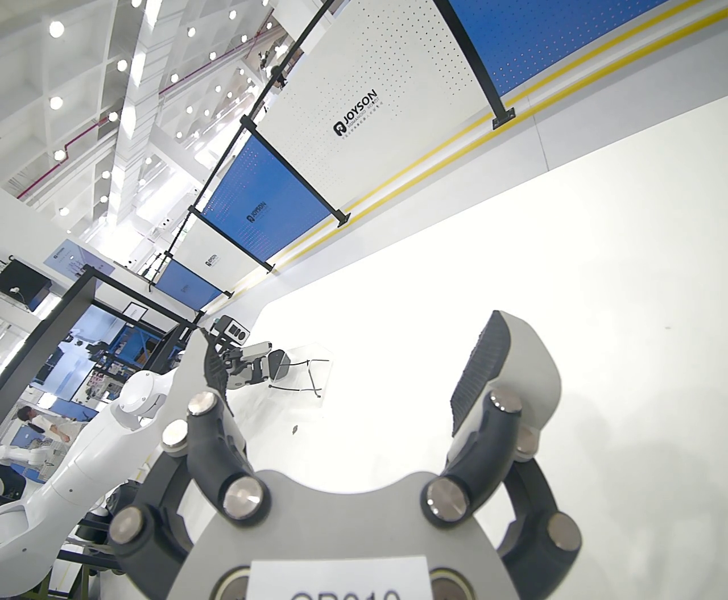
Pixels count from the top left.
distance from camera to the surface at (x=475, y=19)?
1278 millimetres
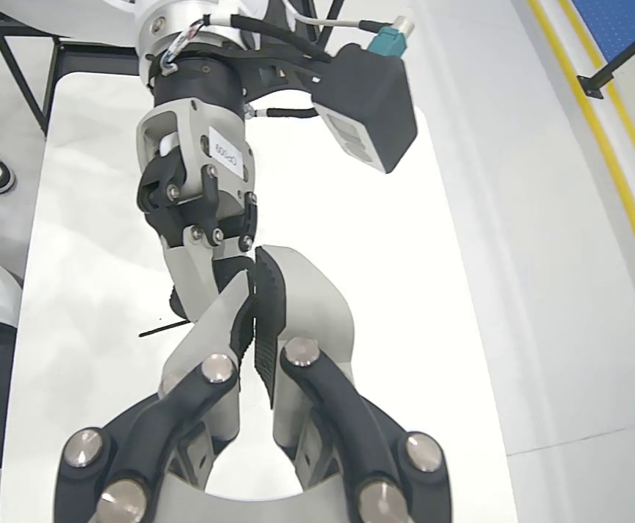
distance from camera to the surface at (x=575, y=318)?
1267 millimetres
